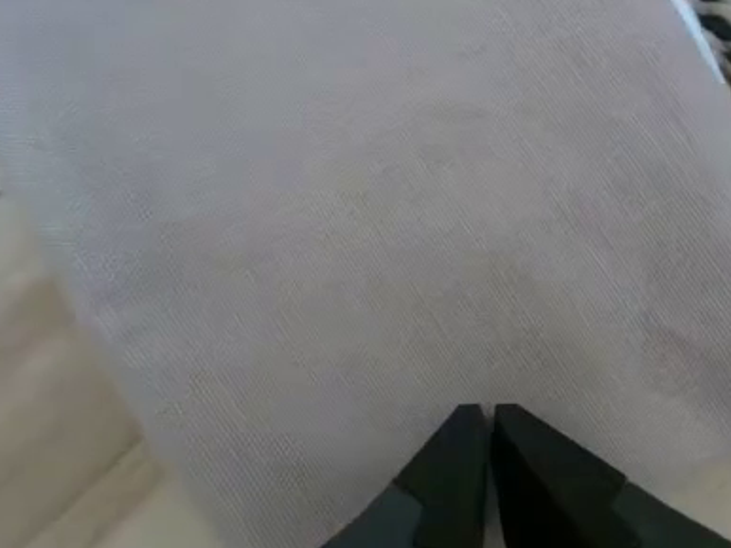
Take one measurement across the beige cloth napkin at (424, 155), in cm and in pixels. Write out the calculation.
Physical size ≈ 12.4 cm
Opposite edges: (97, 336), (676, 17)
Apparent size = √((676 - 97)² + (336 - 17)²) = 661 px
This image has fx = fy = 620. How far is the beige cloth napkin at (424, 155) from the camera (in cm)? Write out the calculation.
Depth = focal length · physical size / apparent size = 620 · 12.4 / 661 = 11.6 cm
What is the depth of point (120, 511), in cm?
10.3
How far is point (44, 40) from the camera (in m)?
0.112
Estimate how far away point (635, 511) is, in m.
0.066
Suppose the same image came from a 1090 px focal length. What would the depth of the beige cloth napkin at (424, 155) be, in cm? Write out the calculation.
Depth = focal length · physical size / apparent size = 1090 · 12.4 / 661 = 20.4 cm
